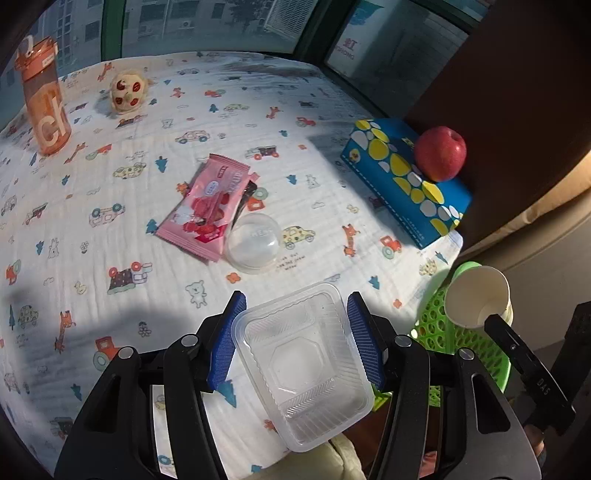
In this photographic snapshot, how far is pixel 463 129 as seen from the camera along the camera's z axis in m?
0.31

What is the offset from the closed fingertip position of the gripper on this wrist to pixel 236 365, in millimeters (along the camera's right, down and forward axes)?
(-57, 84, 54)

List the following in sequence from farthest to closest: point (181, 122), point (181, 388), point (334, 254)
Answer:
point (181, 122)
point (334, 254)
point (181, 388)

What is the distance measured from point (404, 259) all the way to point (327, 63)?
72.8 cm

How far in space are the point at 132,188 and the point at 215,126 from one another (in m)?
0.17

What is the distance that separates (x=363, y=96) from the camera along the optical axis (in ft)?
1.91

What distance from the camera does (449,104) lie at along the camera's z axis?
30.7 centimetres

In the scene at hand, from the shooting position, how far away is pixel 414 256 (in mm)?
324

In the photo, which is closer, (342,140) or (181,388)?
(181,388)

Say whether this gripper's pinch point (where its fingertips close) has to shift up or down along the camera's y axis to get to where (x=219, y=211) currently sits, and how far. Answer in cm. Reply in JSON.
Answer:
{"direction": "up", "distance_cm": 6.5}

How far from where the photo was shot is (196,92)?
0.36 m

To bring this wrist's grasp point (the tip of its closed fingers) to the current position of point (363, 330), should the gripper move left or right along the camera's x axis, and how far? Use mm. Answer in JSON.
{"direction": "right", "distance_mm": 28}

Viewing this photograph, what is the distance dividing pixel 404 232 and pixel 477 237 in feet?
0.68

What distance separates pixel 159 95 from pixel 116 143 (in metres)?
0.16

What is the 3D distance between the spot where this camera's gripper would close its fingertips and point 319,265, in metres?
0.14

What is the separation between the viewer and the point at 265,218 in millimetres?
267

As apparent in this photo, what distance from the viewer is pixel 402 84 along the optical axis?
826 millimetres

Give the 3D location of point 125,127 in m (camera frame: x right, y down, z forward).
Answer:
(-0.286, -0.186, 0.265)

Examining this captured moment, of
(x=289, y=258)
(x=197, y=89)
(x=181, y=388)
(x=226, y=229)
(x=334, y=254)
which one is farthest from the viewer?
(x=197, y=89)

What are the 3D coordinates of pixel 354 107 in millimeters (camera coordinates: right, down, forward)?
(154, -355, 531)

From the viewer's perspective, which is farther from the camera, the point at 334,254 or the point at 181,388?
the point at 334,254

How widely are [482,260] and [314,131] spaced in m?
0.81

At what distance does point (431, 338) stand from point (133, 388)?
0.33m

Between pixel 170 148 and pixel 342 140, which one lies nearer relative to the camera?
pixel 170 148

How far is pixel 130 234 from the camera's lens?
0.675 ft

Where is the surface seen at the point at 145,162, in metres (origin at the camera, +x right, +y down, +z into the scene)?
(-0.210, -0.105, 0.252)

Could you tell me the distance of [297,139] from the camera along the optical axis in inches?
14.69
